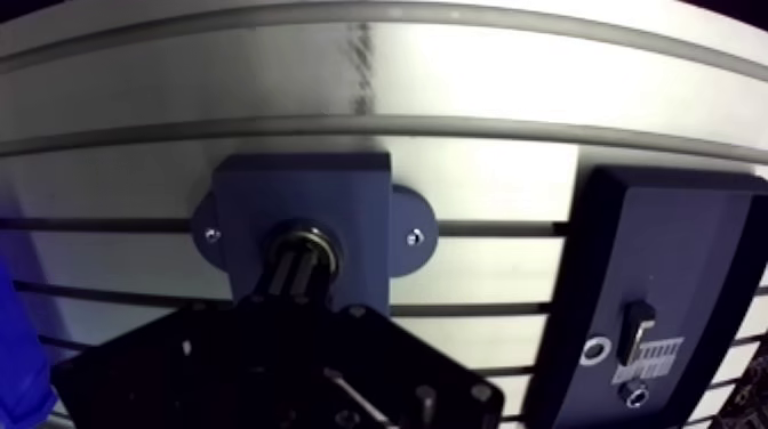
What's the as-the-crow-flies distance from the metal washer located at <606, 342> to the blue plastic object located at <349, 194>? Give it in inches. About 7.1 inches
